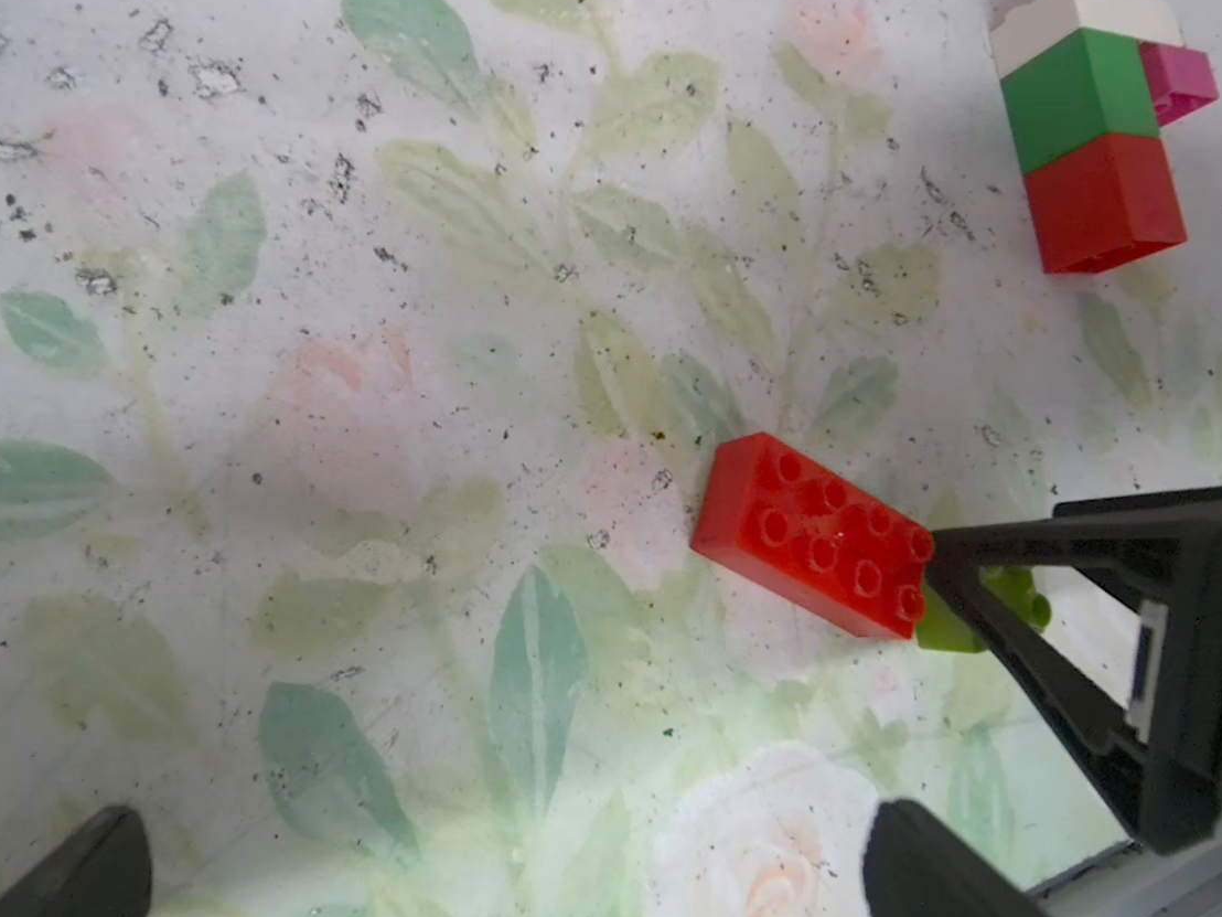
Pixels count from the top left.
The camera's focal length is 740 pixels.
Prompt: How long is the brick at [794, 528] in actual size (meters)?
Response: 0.066

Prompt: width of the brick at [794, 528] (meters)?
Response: 0.034

